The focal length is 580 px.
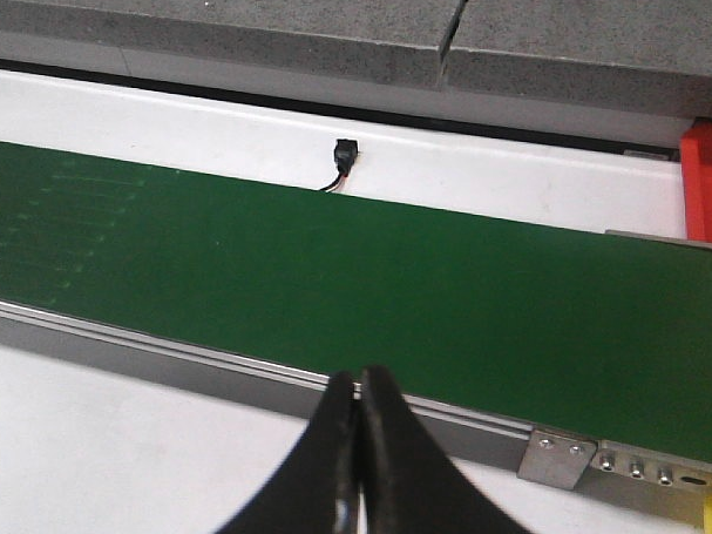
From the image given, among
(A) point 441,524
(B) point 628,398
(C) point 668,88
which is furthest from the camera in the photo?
(C) point 668,88

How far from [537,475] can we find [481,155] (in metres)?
0.308

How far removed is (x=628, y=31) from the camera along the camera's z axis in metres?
0.501

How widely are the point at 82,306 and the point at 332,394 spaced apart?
33.4 cm

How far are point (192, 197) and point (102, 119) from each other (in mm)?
265

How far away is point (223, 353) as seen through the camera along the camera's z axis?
1.171 ft

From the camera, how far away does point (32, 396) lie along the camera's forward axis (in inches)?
16.73

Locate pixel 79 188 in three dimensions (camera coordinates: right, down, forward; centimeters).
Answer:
(-22.1, -6.3, 46.2)

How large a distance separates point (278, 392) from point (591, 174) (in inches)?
13.73

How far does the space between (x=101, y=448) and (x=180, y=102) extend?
1.288 ft

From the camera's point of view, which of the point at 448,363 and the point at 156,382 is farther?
the point at 156,382

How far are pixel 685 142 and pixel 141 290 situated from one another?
1.520ft

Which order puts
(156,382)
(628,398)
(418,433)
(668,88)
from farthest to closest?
(668,88), (156,382), (628,398), (418,433)

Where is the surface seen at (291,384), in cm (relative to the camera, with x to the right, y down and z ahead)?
(-4.0, 7.2, 35.7)

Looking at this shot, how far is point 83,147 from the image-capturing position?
1.986 feet

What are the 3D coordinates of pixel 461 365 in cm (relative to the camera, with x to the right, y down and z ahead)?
(6.2, 5.8, 33.9)

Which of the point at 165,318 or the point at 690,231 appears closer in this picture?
the point at 165,318

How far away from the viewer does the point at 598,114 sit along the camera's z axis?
0.520 metres

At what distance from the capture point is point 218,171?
1.857ft

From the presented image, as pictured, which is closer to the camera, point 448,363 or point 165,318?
point 448,363

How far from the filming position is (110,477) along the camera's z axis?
38.3 centimetres

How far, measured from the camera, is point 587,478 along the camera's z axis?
14.15 inches

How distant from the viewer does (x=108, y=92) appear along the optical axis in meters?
0.665
